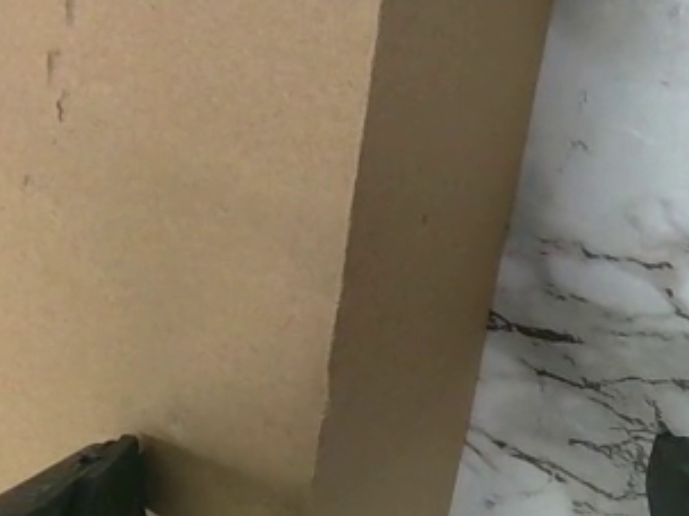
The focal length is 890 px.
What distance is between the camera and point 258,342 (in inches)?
5.20

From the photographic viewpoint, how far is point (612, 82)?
158mm

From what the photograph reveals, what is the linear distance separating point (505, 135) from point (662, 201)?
0.031 meters

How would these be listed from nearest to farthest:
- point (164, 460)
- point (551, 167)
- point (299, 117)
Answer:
1. point (299, 117)
2. point (164, 460)
3. point (551, 167)

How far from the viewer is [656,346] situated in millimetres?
163

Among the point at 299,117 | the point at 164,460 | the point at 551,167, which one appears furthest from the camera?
the point at 551,167

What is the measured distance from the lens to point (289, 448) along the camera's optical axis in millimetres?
133

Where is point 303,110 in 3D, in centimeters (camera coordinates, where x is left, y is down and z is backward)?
(0.5, -1.9, -12.1)

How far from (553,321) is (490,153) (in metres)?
0.039

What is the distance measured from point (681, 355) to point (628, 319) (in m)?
0.012

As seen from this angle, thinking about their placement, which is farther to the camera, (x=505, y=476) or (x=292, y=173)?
(x=505, y=476)

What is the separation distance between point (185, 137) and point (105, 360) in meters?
0.041

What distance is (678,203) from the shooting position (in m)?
0.156

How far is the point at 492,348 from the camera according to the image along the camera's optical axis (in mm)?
181

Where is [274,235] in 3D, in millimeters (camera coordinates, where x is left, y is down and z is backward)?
(10, -3, -127)

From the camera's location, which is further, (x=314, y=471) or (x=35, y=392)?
(x=35, y=392)

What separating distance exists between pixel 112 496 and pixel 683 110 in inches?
4.46

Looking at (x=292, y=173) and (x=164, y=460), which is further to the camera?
(x=164, y=460)

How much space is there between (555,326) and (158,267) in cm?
7.8

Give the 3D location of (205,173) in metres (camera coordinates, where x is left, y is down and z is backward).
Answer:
(0.019, -0.012, -0.131)

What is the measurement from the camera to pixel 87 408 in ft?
0.506

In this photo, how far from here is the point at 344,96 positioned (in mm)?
118

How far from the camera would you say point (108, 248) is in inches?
5.68
